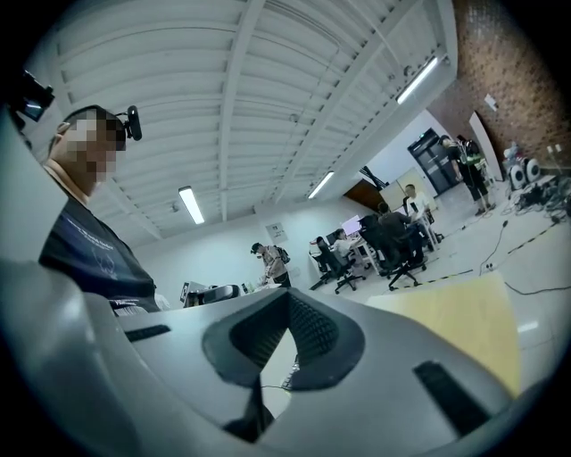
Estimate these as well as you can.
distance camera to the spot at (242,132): 5 feet
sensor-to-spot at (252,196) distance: 10 feet
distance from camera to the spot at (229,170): 7 feet
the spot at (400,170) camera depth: 16 feet
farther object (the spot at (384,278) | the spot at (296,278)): The spot at (296,278)
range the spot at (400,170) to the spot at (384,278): 20 feet
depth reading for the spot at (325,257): 8 feet
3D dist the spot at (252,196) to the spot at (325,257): 7 feet
